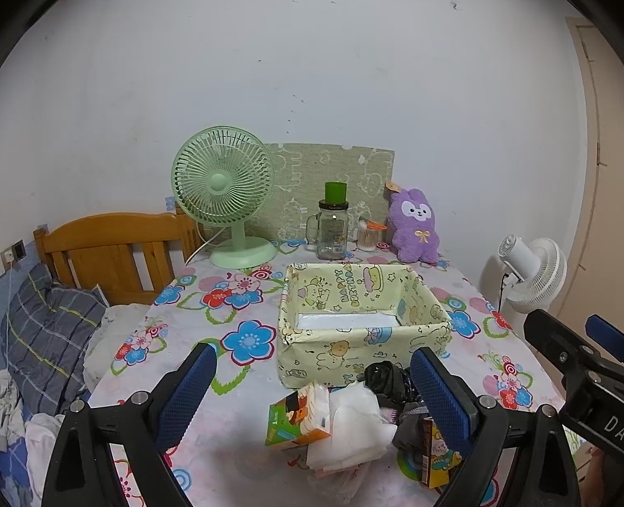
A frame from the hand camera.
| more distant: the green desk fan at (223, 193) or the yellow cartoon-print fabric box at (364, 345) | the green desk fan |
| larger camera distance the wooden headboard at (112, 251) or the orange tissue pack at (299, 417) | the wooden headboard |
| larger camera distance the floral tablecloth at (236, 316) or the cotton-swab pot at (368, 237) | the cotton-swab pot |
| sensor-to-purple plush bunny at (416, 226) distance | 61.0 cm |
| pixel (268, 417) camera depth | 23.3 cm |
